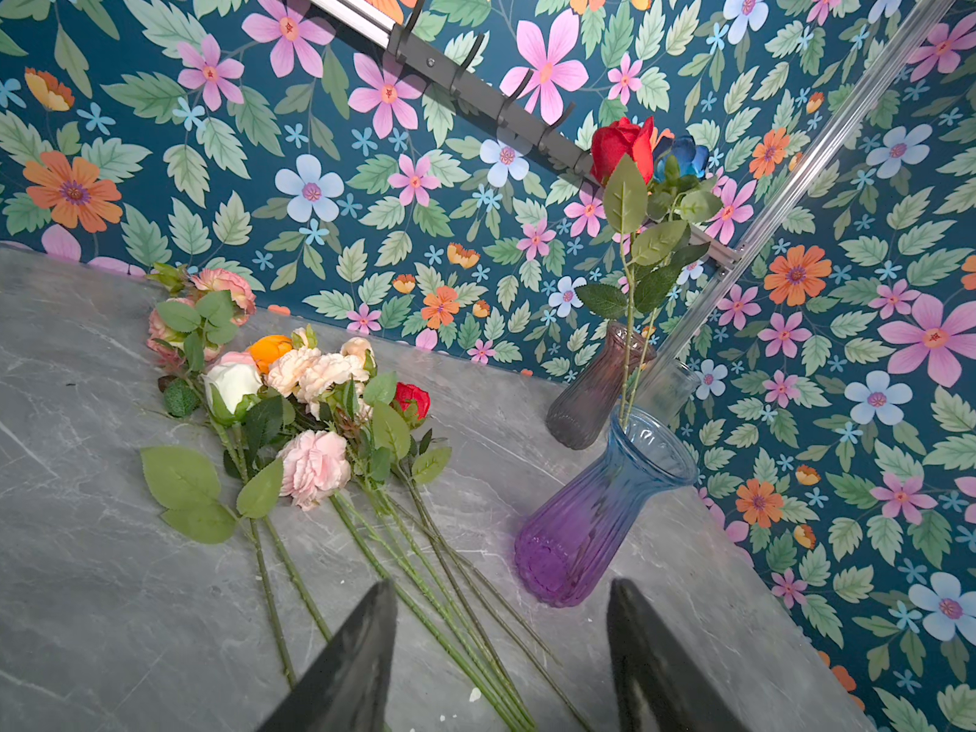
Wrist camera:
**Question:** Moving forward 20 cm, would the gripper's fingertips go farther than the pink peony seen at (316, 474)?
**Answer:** No

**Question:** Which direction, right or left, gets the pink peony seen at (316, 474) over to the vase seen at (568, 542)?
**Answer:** Right

